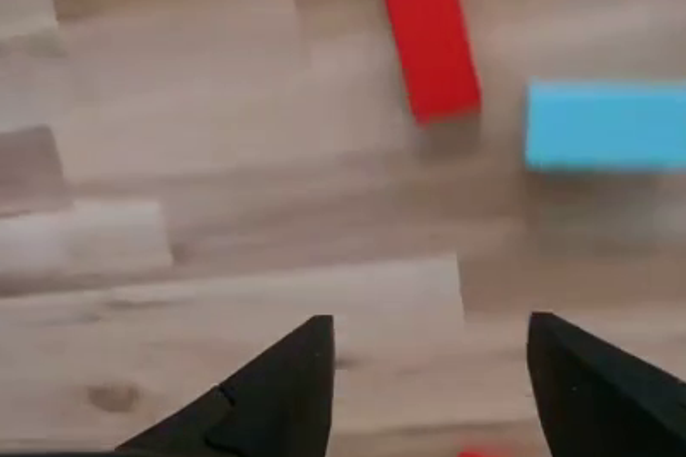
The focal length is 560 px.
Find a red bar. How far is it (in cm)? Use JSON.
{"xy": [428, 17], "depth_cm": 22.3}
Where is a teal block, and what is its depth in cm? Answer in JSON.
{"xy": [611, 125], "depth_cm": 20.7}
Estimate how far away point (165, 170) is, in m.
0.274
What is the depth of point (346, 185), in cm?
26.2
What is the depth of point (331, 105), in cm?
25.4
